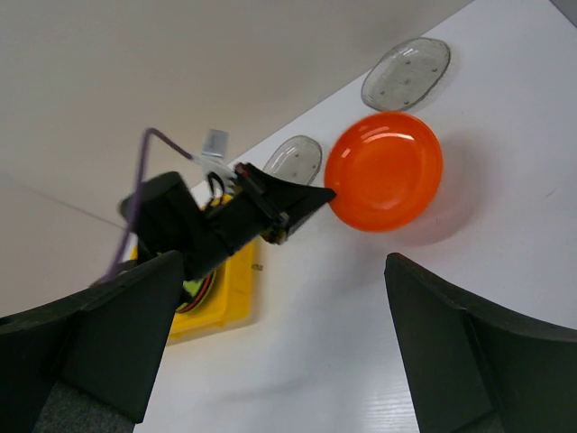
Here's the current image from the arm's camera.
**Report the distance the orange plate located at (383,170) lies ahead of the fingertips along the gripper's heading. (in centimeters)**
24.0

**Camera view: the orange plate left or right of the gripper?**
right

